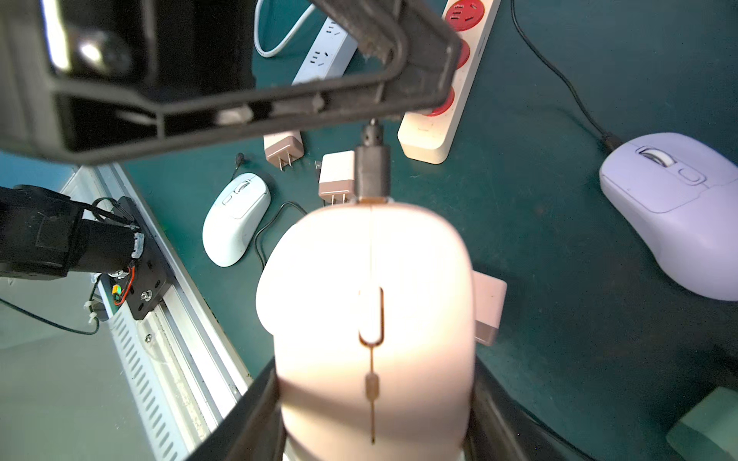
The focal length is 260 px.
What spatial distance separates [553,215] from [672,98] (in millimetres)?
127

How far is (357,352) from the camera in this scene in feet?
0.232

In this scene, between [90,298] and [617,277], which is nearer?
[617,277]

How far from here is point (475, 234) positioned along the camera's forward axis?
230 mm

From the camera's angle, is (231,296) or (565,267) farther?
(231,296)

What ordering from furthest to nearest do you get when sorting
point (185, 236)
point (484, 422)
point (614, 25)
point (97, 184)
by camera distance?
point (97, 184), point (185, 236), point (614, 25), point (484, 422)

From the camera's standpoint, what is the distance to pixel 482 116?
257 millimetres

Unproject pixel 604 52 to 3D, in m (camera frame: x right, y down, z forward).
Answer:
(0.214, -0.141, 0.234)

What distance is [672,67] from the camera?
21.2 centimetres

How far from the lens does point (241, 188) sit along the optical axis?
1.011 ft

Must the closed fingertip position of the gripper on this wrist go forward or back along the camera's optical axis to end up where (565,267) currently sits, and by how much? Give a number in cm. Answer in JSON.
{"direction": "forward", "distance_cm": 10.7}

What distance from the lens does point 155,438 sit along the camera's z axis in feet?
0.949

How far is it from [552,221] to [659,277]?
7.3 centimetres

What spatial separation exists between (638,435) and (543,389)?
5.3 cm

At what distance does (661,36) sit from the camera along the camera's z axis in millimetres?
221

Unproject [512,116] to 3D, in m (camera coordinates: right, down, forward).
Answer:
(0.137, -0.092, 0.247)

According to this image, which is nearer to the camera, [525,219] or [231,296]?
[525,219]

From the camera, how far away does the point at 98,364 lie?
0.353 m

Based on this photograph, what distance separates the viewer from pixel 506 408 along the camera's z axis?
7.0cm

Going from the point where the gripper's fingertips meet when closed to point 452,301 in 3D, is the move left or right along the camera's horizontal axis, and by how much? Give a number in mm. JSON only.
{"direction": "right", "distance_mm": 23}

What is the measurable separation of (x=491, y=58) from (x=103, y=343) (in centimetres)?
59.7

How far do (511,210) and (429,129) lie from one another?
0.325 feet

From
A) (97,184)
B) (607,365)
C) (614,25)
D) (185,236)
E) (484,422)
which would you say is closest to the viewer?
(484,422)

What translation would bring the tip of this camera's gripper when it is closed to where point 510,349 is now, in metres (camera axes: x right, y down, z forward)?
(0.109, 0.043, 0.105)

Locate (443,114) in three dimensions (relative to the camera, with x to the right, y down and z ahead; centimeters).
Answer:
(6.9, -9.1, 23.9)

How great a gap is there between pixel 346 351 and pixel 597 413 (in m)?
0.211

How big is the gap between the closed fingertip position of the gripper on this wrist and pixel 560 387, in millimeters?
175
